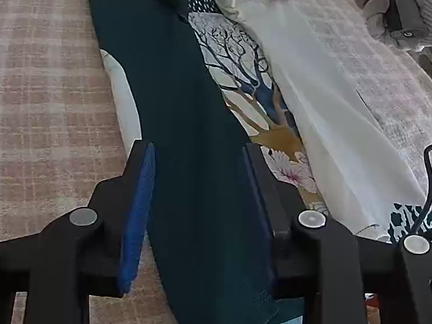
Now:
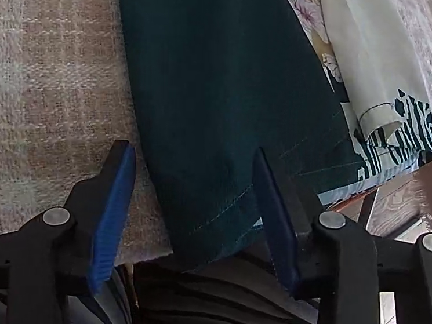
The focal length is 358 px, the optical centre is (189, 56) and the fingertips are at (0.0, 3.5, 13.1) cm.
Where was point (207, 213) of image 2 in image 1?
out of view
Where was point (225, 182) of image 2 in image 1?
[231, 310]
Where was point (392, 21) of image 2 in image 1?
[381, 147]
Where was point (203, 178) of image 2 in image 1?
[213, 308]
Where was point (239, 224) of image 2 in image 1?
out of view
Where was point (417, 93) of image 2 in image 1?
[415, 199]
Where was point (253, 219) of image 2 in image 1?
out of view
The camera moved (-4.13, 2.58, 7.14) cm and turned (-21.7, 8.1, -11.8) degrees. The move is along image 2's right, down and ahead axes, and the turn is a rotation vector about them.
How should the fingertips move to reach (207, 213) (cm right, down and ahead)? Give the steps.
Match in image 1: out of view, so can't triangulate
Estimated depth ~ 11.7 cm
Right of the camera ~ 0.6 cm
Down from the camera ~ 5.5 cm
From the fingertips = (right, down, depth) - fingertips = (0.6, 5.5, 11.7) - (0.0, 3.5, 13.1) = (0.6, 2.0, -1.4) cm
Between the fingers? maybe
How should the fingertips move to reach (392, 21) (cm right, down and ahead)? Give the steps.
Match in image 1: (381, 147)
Lens distortion: large, but it has little effect on this depth
Corrected for the turn = (381, 147) rotated by (21.7, -8.1, 11.8) degrees = (307, 38)
Shift in x = 307 - 392 = -85 px
Pixels from centre = 307 - 189 = 118 px
Depth = (focal length * move right - pixels from centre * move ahead) / shift = (358 * (-4.13) - 118 * 7.14) / (-85) = (-1478.54 - 842.52) / (-85) = -2321.06 / (-85) = 27.3 cm
Right of the camera ~ 17.5 cm
Down from the camera ~ -3.0 cm
From the fingertips = (right, down, depth) - fingertips = (17.5, -3.0, 27.3) - (0.0, 3.5, 13.1) = (17.5, -6.5, 14.2) cm
Between the fingers? no
